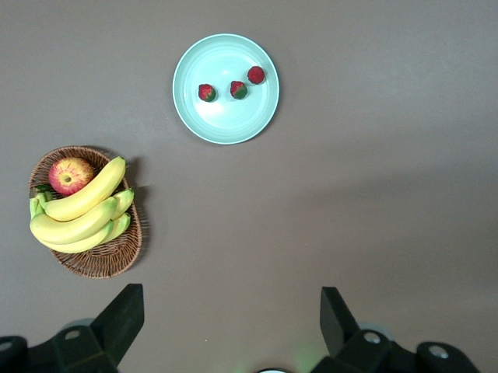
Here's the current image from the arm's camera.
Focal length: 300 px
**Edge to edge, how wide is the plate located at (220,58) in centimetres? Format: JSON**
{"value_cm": 19.8}

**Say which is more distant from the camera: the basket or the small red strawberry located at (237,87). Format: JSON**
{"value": "basket"}

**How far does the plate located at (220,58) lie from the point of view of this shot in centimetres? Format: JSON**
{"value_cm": 56.9}

